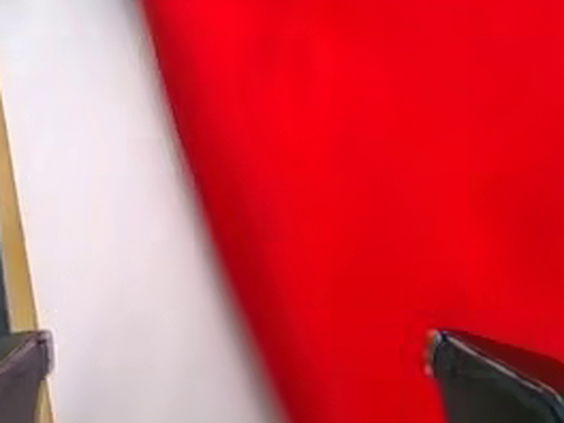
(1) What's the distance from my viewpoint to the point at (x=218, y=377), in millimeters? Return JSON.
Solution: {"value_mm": 160}
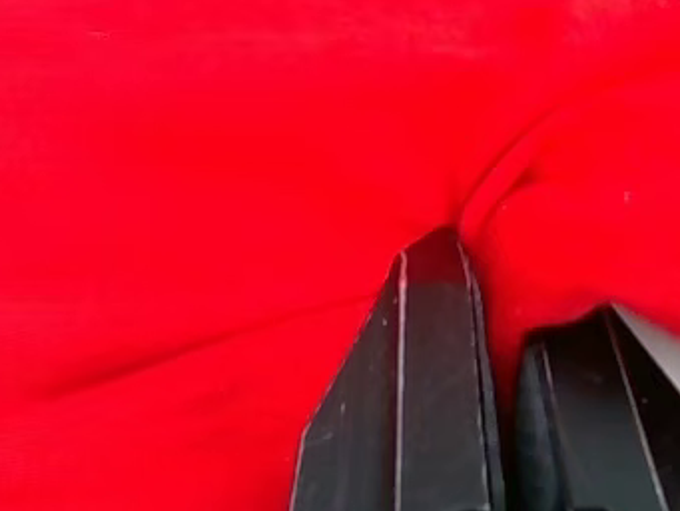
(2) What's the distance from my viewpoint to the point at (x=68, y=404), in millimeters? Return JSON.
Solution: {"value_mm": 105}
